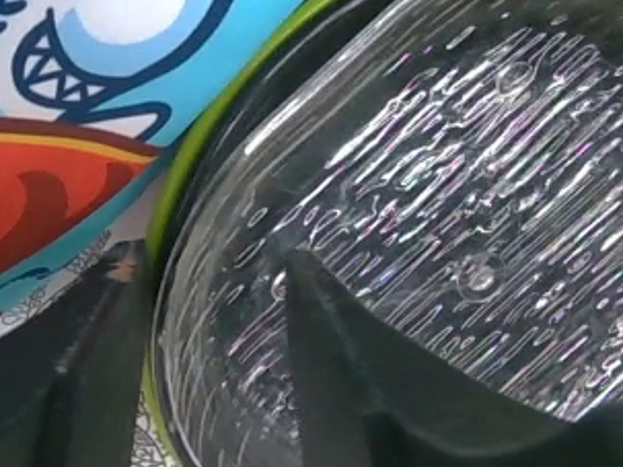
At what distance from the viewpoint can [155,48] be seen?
0.390ft

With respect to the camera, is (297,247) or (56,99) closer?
(56,99)

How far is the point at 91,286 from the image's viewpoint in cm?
11.8

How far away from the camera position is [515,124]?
16.8 centimetres

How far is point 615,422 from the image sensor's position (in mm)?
36

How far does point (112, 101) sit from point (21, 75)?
0.050ft

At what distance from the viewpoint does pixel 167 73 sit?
0.123 m

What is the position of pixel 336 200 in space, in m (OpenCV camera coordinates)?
(0.005, -0.007, 0.160)

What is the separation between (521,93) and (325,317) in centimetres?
7.9

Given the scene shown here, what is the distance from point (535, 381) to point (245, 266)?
8.0cm

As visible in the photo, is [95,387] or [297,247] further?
[297,247]

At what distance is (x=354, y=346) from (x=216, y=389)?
0.207ft

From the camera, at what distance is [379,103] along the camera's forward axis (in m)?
0.153

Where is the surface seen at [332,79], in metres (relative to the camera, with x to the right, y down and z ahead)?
(0.004, -0.028, 0.145)

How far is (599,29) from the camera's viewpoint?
0.165m

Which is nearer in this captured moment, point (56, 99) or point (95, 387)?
point (95, 387)

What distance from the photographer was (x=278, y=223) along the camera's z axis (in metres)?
0.155

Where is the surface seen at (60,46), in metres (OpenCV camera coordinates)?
(-0.036, -0.026, 0.110)

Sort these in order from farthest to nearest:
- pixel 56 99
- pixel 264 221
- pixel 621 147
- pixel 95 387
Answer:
pixel 621 147 → pixel 264 221 → pixel 56 99 → pixel 95 387

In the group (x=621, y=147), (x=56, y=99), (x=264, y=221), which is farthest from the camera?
(x=621, y=147)

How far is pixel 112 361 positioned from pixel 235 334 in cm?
6.5

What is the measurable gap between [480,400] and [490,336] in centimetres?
10.9

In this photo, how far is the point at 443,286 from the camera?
0.584 ft
